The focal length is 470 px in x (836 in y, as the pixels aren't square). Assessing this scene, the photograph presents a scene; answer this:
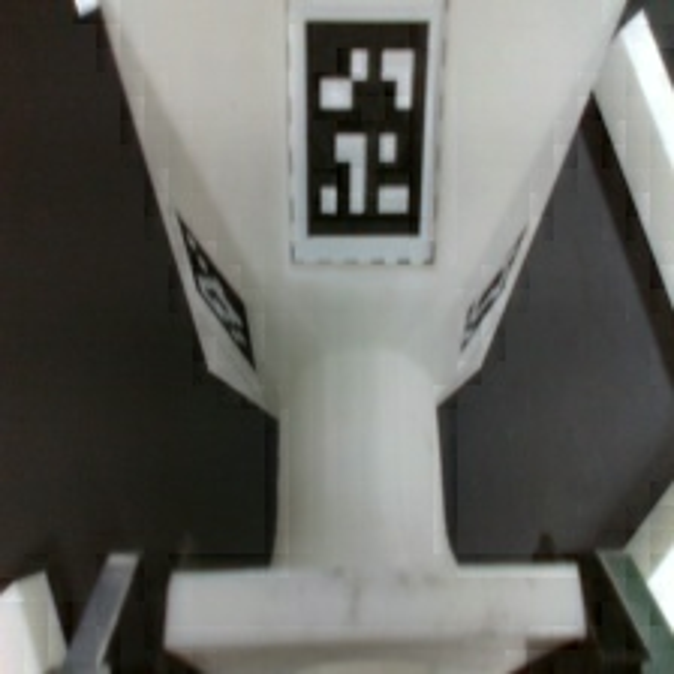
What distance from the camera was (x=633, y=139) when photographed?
0.29 meters

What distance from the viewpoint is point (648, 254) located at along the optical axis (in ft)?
1.00

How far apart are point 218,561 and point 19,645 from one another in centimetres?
8.1

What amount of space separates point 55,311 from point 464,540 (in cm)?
21.9

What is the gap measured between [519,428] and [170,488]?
190mm

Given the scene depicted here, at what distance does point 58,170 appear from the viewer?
24.1cm

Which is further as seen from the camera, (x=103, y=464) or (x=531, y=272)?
(x=531, y=272)

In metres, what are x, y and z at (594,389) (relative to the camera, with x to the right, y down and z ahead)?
(0.151, 0.020, 0.285)

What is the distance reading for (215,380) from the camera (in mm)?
244

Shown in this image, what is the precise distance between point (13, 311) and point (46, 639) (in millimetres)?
91

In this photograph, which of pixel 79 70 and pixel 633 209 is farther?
pixel 633 209

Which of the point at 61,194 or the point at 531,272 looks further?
the point at 531,272

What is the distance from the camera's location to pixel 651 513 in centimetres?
27.2

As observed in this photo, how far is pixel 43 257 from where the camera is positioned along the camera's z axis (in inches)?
9.23

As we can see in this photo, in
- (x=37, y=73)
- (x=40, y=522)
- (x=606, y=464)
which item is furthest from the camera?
(x=606, y=464)

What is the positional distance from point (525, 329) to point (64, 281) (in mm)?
250

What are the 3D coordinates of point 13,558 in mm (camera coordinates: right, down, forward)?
(-149, 58, 216)

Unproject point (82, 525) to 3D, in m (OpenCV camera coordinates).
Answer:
(-0.121, 0.051, 0.223)

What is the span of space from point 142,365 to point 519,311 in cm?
21.0

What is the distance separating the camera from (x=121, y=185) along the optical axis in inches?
9.71

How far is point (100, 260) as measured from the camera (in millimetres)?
240

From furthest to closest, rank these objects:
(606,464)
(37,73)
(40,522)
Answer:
(606,464)
(37,73)
(40,522)

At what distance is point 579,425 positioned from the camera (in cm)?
28.0
